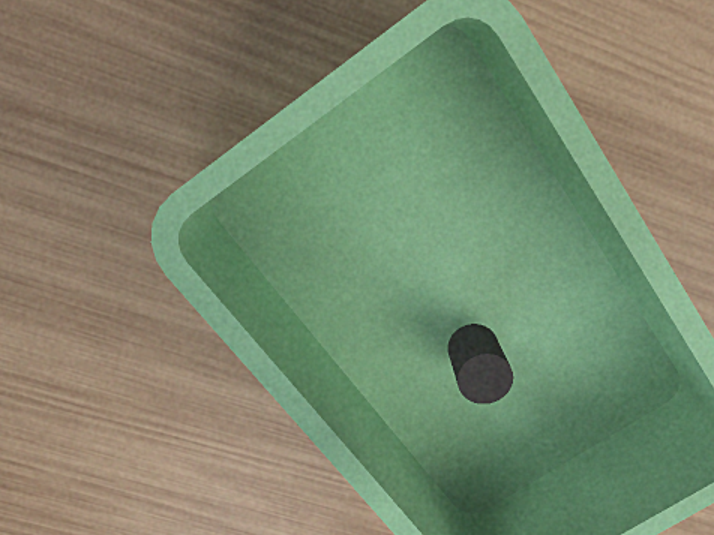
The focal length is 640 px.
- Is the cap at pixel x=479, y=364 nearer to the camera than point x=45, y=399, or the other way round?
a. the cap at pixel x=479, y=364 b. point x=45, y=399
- a. the cap at pixel x=479, y=364
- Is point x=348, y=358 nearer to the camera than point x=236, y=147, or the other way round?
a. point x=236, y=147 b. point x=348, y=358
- a. point x=236, y=147
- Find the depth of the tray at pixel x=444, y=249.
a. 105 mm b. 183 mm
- b. 183 mm
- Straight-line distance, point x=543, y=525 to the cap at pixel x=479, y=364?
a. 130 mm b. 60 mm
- b. 60 mm
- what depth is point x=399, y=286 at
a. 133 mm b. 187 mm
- b. 187 mm
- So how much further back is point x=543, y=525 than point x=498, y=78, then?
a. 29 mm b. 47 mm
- a. 29 mm
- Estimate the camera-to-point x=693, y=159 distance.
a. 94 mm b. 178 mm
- b. 178 mm
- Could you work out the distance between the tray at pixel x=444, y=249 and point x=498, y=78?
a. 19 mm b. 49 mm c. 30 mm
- b. 49 mm
